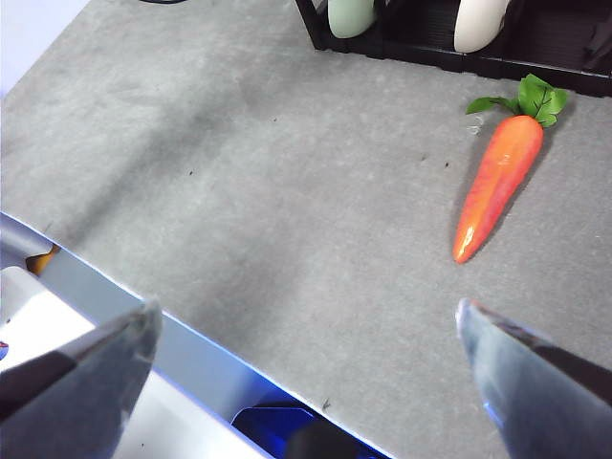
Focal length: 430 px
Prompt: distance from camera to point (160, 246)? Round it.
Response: The camera is 49 centimetres from point (160, 246).

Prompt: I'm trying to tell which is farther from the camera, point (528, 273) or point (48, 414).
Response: I think point (528, 273).

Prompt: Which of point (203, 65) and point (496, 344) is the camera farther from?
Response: I'd go with point (203, 65).

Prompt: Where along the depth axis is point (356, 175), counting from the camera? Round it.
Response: 45 centimetres, roughly.

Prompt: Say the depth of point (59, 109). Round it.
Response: Point (59, 109) sits about 68 centimetres away.

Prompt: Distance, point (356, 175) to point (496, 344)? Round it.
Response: I get 35 centimetres.

